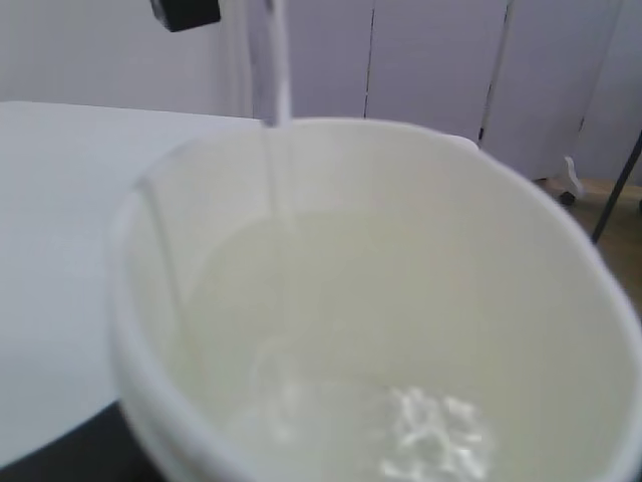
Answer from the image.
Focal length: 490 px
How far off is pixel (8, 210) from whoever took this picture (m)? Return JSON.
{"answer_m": 0.407}

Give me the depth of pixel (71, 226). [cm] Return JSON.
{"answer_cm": 39.0}

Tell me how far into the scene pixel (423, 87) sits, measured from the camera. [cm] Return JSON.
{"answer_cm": 175.1}

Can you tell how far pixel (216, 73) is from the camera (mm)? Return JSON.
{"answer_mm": 1295}

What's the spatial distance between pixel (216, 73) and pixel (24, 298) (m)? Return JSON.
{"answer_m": 1.073}

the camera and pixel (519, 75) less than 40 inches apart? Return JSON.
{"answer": false}

